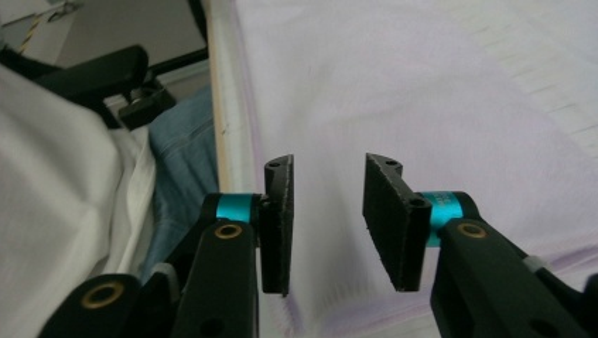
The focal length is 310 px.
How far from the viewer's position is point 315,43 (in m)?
0.300

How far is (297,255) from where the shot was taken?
18.8 centimetres

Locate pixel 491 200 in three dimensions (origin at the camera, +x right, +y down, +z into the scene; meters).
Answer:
(0.113, 0.018, 0.179)

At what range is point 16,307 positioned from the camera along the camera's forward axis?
229 millimetres

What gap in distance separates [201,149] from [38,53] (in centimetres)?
227.1

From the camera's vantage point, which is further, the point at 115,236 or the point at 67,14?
the point at 67,14

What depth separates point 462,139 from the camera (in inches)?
8.09

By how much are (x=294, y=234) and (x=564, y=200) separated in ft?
0.507

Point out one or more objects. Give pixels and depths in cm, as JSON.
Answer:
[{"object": "towel", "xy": [423, 91], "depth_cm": 23.6}]

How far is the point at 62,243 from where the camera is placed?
0.260 meters

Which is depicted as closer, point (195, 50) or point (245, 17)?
point (245, 17)

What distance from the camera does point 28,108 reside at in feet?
1.001

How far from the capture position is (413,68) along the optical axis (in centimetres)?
25.1

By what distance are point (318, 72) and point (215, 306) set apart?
251mm

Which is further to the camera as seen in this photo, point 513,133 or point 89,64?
point 89,64

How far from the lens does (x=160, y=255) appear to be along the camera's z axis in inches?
11.69

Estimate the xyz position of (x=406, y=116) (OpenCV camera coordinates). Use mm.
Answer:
(79, -39, 226)

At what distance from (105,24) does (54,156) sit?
2118 mm
